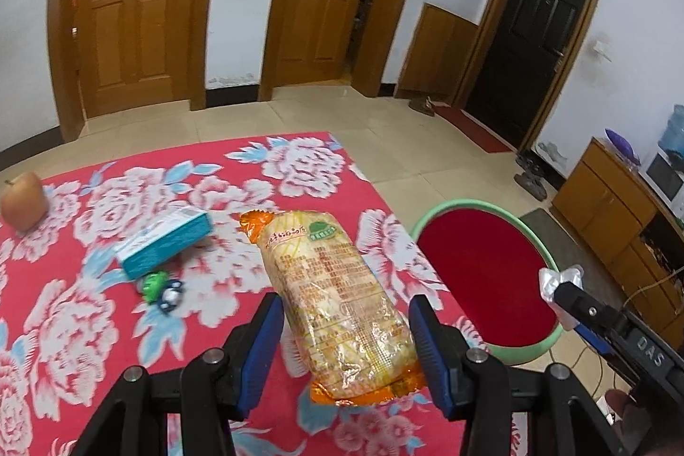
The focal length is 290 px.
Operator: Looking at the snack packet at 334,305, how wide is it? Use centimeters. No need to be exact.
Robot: 4 centimeters.
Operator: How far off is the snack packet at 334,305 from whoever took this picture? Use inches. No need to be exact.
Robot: 4 inches.
